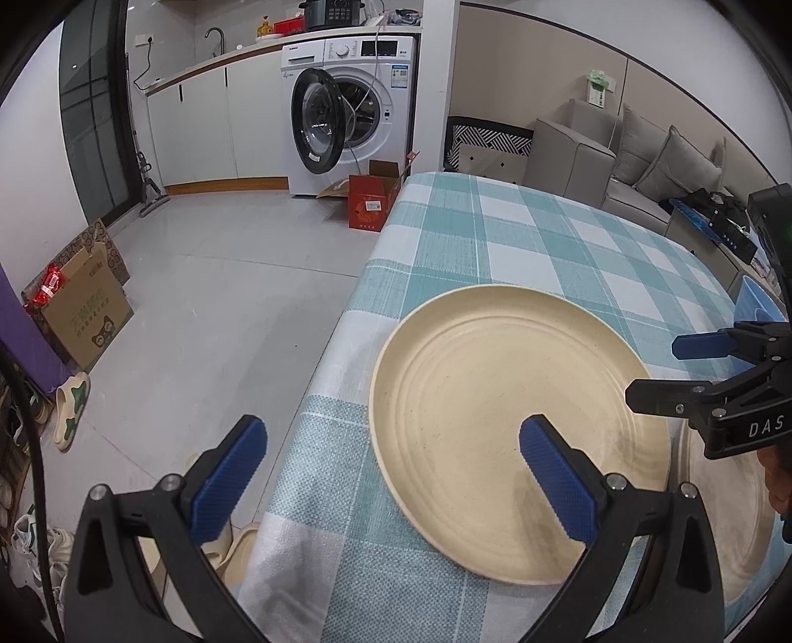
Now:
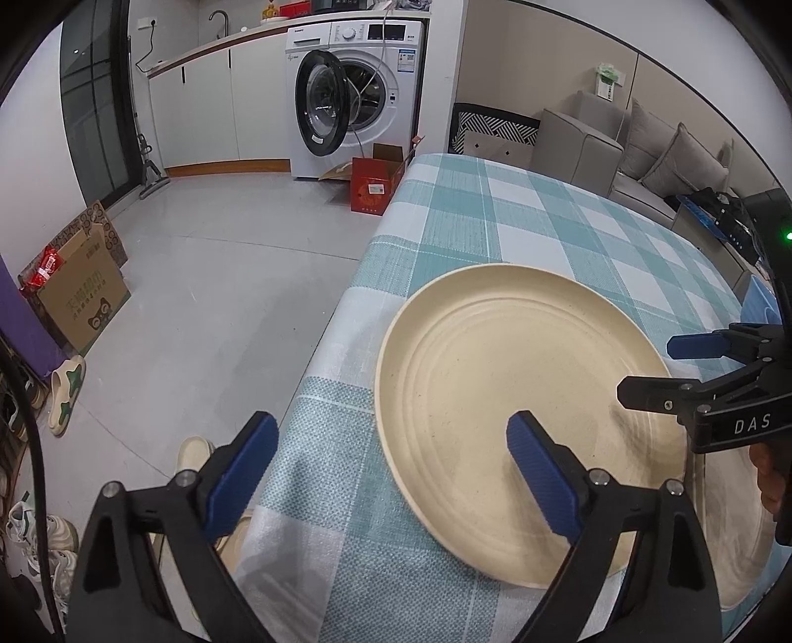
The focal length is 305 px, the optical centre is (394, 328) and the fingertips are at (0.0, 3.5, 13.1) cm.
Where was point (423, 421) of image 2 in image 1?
[414, 433]
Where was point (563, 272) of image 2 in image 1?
[551, 289]
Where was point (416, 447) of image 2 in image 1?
[408, 458]
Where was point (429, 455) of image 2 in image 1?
[421, 465]
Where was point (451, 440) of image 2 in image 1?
[442, 451]
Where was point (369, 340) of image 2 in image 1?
[365, 361]
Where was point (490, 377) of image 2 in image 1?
[479, 391]
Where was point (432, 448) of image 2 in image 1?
[423, 458]
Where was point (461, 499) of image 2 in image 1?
[452, 505]
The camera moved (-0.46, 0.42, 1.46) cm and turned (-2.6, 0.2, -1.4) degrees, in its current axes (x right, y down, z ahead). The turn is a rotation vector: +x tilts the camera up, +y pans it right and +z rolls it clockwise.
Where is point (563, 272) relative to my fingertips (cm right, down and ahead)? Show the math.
Match in image 1: (551, 289)
Lens distortion: too large to triangulate
Estimated depth ≈ 25.2 cm
Right of the camera ≈ 16.0 cm
Down from the camera ≈ -5.3 cm
Offset = (right, down, depth) − fingertips = (16.0, -5.3, 25.2) − (0.0, 3.5, 13.1) = (16.0, -8.8, 12.1) cm
Between the fingers? no
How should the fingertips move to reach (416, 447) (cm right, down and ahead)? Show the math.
Match in image 1: (408, 458)
Lens distortion: small
Without the rotation = (408, 458) rotated by (2.6, -0.2, 1.4) degrees = (404, 442)
Parallax in x = 404 − 416 = -12 px
Pixels from centre = 404 − 394 = 10 px
Depth = (focal length × move right − pixels from centre × move ahead) ÷ parallax = (305 × (-0.46) − 10 × 1.46) ÷ (-12) = (-140.3 − 14.6) ÷ (-12) = -154.9 ÷ (-12) = 12.9 cm
Right of the camera ≈ 1.0 cm
Down from the camera ≈ 5.3 cm
Offset = (right, down, depth) − fingertips = (1.0, 5.3, 12.9) − (0.0, 3.5, 13.1) = (1.0, 1.8, -0.2) cm
Between the fingers? maybe
